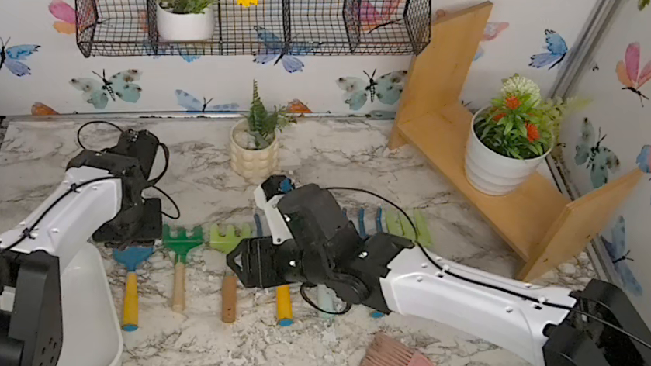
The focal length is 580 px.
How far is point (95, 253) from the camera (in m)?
0.955
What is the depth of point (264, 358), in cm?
91.1
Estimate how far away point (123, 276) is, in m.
0.992
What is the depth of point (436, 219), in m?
1.077
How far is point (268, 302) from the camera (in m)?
0.969
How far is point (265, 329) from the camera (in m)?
0.942
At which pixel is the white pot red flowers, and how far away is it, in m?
(512, 134), 0.898 m
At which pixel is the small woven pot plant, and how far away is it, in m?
(254, 142), 1.127 m
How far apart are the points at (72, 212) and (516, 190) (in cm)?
77.0
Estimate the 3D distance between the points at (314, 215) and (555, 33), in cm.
75.5
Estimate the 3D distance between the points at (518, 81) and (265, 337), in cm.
58.3
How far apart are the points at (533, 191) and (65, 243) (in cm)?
81.0
